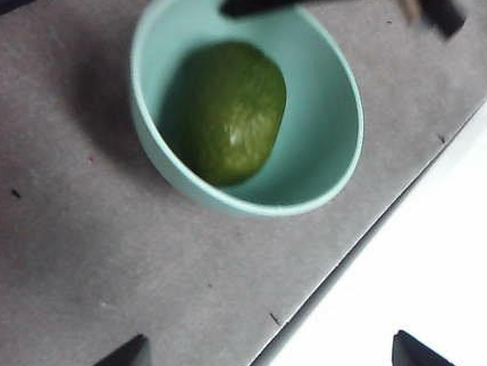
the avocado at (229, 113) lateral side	left
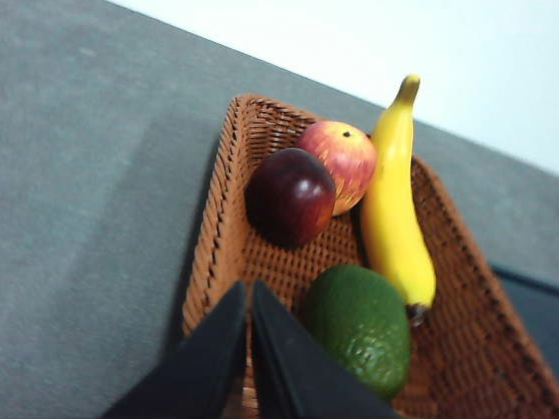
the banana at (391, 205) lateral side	right
